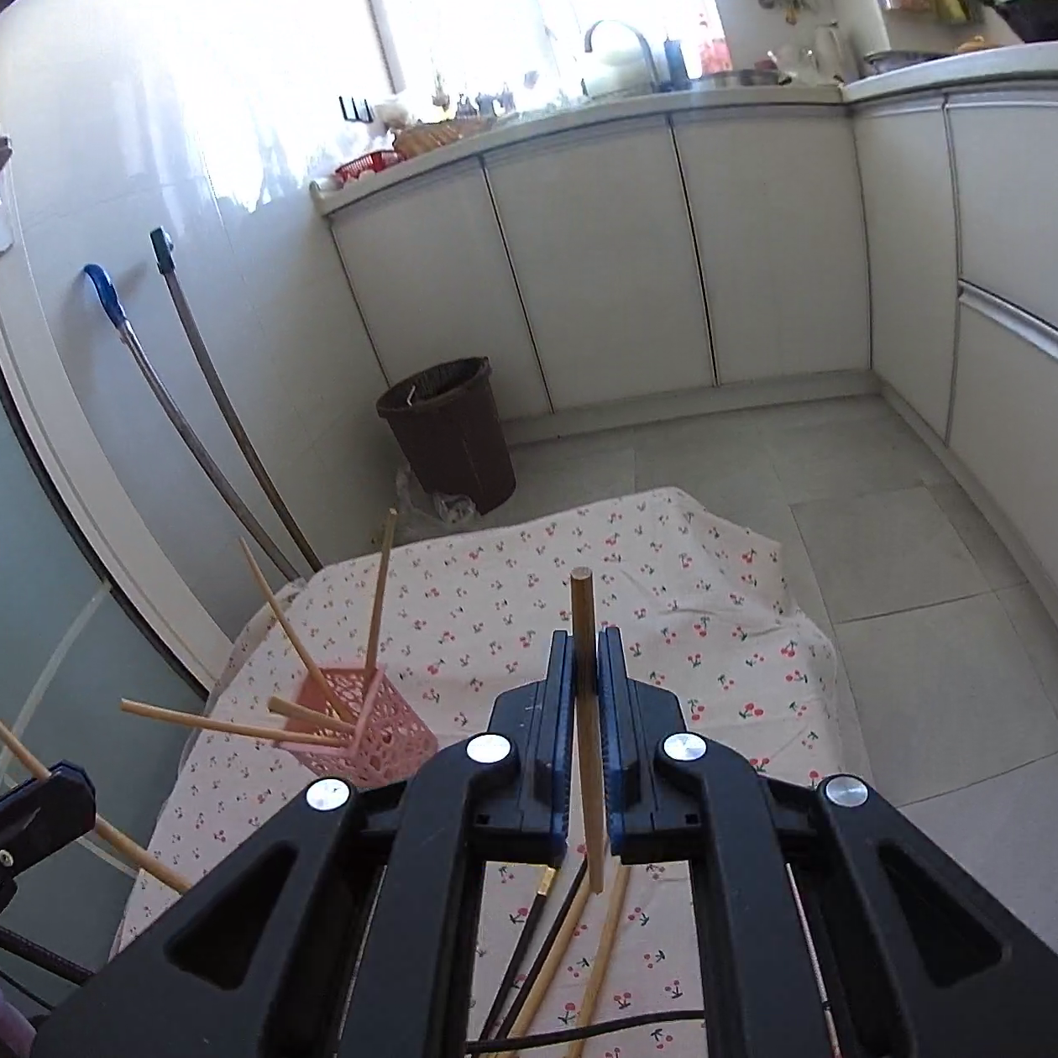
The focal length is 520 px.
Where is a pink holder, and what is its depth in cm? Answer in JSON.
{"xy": [392, 741], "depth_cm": 32.4}
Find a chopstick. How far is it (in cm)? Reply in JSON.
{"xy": [266, 734], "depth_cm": 28.0}
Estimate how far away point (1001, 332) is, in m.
0.545
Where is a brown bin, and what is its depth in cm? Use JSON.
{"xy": [443, 419], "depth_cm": 98.3}
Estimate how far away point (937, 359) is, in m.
0.775
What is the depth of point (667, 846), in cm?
6.7
